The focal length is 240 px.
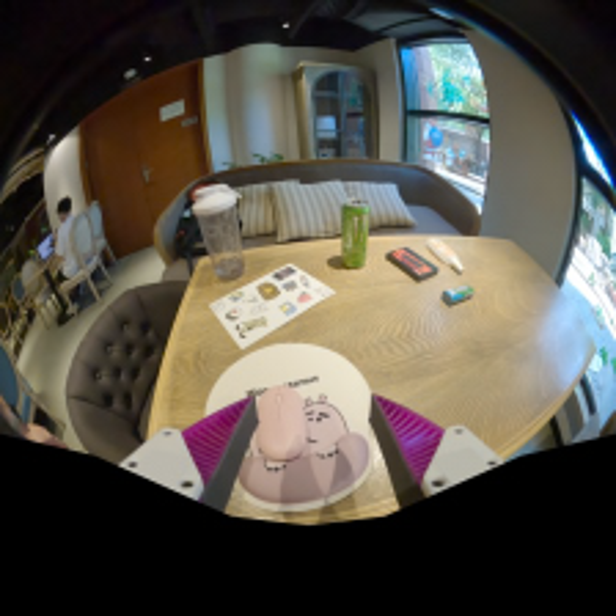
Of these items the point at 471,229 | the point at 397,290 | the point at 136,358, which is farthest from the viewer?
the point at 471,229

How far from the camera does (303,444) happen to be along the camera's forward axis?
241 mm

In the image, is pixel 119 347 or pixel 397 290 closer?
pixel 397 290

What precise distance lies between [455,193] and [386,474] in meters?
1.531

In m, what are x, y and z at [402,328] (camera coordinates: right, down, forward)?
(0.165, 0.037, 0.396)

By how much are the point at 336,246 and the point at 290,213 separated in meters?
0.651

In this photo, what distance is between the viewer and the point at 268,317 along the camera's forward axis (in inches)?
17.10

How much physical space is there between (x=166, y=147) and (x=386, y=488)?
3.359 m

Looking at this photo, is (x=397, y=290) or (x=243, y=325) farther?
(x=397, y=290)

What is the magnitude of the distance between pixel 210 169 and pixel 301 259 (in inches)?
100.72

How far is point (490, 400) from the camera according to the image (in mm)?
267

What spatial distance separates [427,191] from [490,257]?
104.9 cm

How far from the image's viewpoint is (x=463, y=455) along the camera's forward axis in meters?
0.068

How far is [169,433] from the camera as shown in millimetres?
91

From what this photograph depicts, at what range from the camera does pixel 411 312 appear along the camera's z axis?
0.425 meters

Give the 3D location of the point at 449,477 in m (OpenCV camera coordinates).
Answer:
(0.051, 0.062, 0.058)

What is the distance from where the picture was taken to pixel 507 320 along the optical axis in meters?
0.382

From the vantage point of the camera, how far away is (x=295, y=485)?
0.211m

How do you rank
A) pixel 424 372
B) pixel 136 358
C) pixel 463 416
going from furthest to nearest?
pixel 136 358, pixel 424 372, pixel 463 416

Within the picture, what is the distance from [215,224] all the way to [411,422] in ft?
1.511

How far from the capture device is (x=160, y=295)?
2.179 feet

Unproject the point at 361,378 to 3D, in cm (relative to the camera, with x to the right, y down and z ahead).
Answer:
(7.6, 10.0, 32.6)

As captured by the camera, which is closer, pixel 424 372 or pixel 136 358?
pixel 424 372
